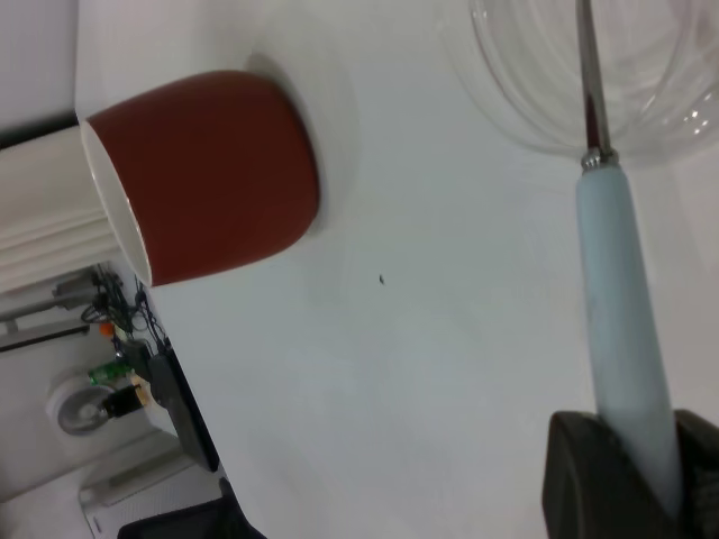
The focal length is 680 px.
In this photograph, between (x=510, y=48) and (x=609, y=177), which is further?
(x=510, y=48)

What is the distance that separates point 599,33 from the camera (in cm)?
16.5

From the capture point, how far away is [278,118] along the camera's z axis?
0.31 metres

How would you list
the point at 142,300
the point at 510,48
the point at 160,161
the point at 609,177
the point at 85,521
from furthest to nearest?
1. the point at 85,521
2. the point at 142,300
3. the point at 160,161
4. the point at 510,48
5. the point at 609,177

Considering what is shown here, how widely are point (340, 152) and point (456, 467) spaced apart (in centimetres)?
15.4

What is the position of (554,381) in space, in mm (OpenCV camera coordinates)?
(67, 35, 230)

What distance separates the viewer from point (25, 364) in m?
2.96

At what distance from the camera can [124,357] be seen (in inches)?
96.92

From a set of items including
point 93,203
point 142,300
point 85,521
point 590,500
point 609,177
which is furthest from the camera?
point 85,521

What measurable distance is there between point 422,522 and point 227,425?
0.46 metres

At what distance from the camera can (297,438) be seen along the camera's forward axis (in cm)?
54.8

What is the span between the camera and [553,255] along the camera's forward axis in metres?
0.21

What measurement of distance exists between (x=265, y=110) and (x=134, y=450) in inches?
126.52

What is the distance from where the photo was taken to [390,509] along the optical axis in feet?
1.37

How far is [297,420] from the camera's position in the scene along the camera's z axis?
1.731 ft

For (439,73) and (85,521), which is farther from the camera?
(85,521)

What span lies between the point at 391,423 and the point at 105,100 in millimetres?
515

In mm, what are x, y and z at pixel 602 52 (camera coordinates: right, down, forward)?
(60, -54, 166)

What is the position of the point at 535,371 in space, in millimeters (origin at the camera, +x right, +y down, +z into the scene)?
(63, 33, 237)

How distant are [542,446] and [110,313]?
2031 millimetres

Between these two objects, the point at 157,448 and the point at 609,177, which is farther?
the point at 157,448

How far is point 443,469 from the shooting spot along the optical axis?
33.1 centimetres

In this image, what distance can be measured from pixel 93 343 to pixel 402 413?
295.5 cm
